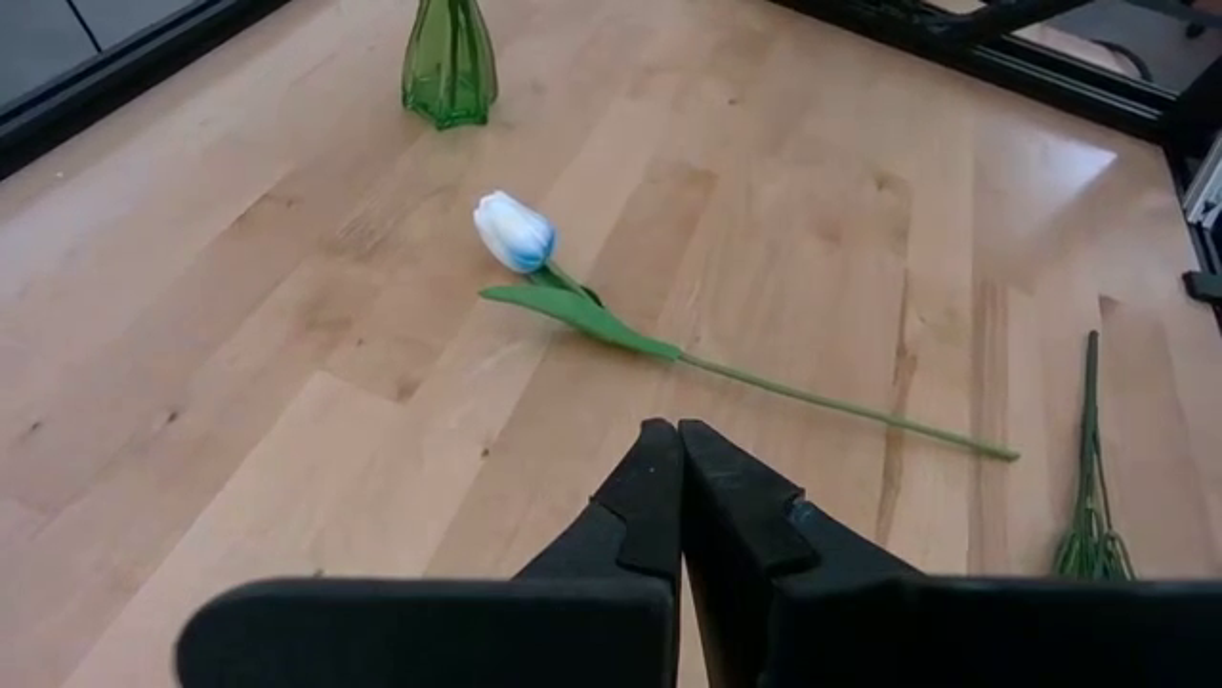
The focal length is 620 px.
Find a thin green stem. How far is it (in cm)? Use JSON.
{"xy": [898, 421], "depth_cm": 34.0}
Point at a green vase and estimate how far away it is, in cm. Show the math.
Pixel: (447, 64)
Edge pixels: (405, 64), (493, 64)
Size in the image = 493 - 405 = 88 px
Actual size ≈ 5.6 cm
Depth = focal length · actual size / size in the image = 620 · 5.6 / 88 = 39.5 cm
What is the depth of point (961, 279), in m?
0.419
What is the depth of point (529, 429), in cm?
30.1
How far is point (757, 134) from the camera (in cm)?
47.1
